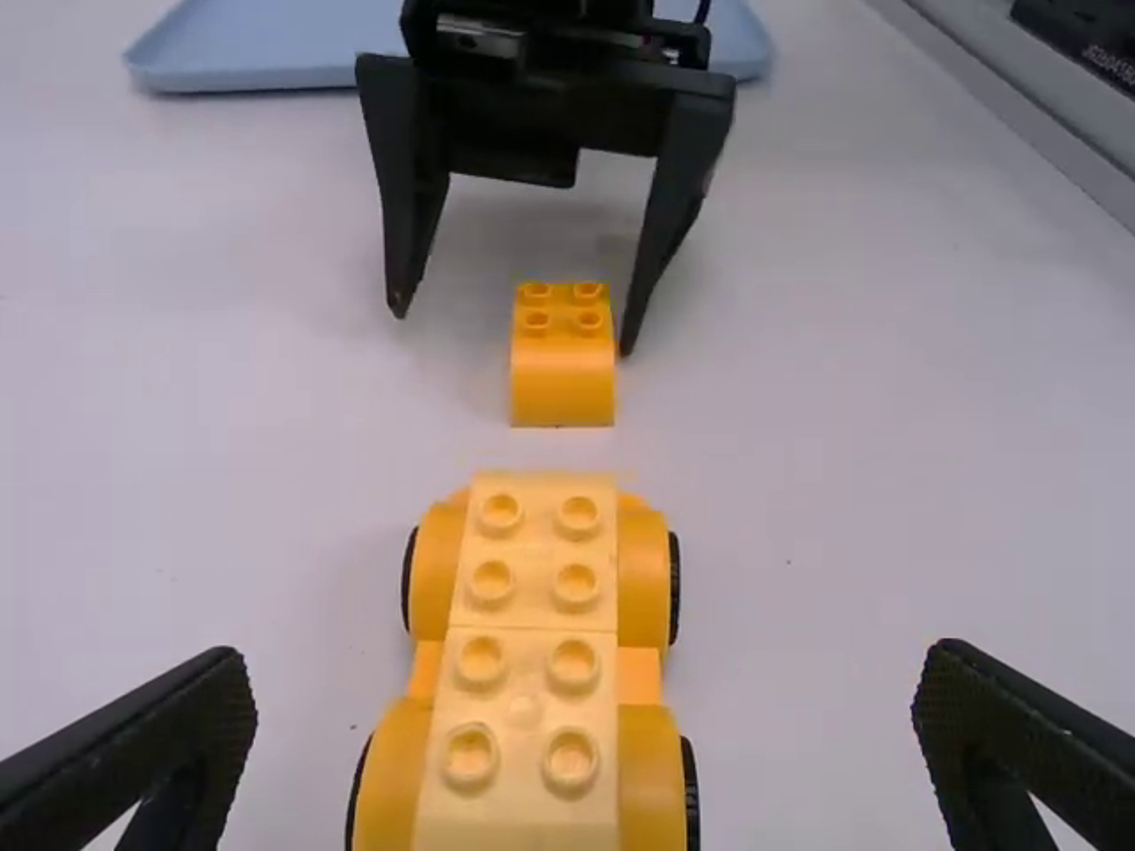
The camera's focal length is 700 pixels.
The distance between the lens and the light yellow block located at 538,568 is 5 inches.
